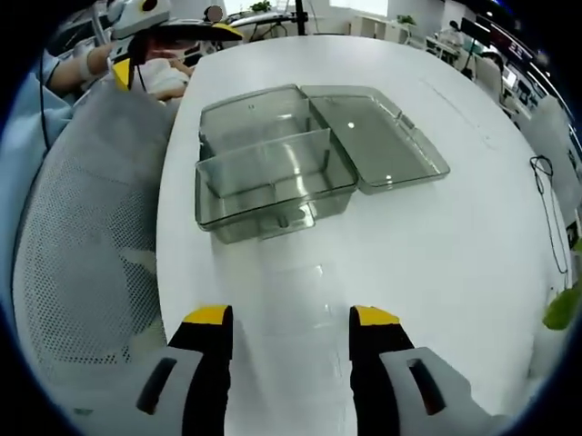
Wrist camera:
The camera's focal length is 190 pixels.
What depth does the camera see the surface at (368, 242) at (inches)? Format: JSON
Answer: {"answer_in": 6.0}
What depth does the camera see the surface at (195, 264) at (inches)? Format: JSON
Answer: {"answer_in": 6.1}
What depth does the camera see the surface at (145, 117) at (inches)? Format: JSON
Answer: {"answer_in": 8.5}
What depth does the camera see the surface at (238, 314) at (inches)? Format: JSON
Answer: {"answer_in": 5.3}
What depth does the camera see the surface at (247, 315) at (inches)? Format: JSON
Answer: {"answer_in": 5.3}
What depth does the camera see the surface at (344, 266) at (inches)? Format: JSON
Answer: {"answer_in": 5.8}
